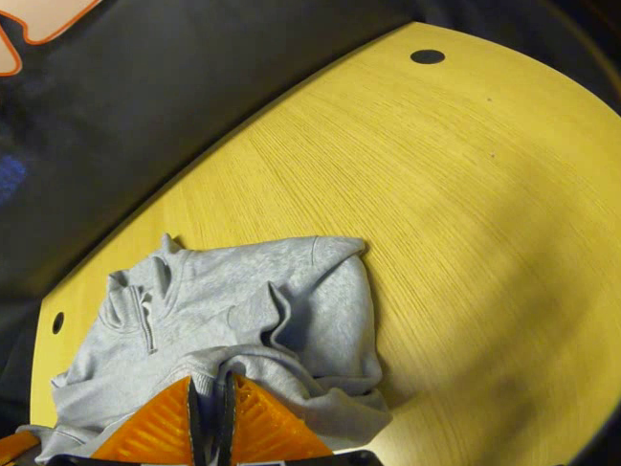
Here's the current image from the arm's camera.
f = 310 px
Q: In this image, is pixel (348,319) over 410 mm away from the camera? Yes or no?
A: no
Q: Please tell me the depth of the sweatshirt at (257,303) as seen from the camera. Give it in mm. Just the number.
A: 225
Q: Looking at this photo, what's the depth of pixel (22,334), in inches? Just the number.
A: 17.6
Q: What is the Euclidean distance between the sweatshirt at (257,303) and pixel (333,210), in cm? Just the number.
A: 14.4
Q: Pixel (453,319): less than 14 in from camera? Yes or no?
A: yes
